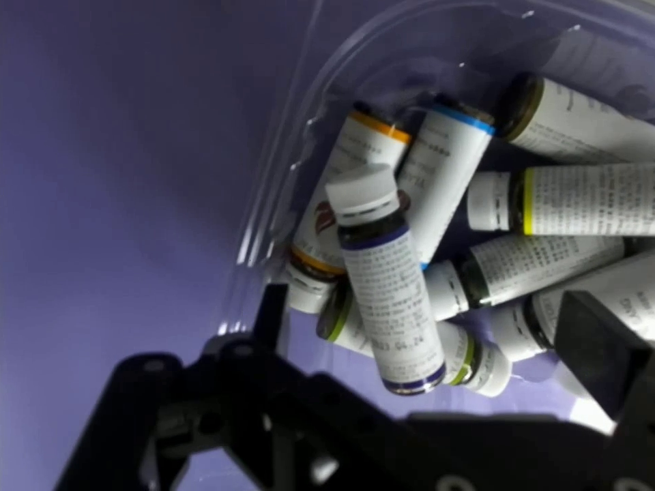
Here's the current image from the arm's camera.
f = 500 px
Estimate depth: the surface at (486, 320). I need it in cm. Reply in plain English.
Measured from the camera, the surface at (486, 320) is 20.4 centimetres away.
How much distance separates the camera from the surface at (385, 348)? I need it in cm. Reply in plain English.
The surface at (385, 348) sits 16.6 centimetres from the camera.
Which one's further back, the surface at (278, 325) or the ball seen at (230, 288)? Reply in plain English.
I don't see the ball anywhere in the frame.
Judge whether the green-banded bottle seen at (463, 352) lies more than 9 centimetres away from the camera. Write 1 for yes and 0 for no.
1
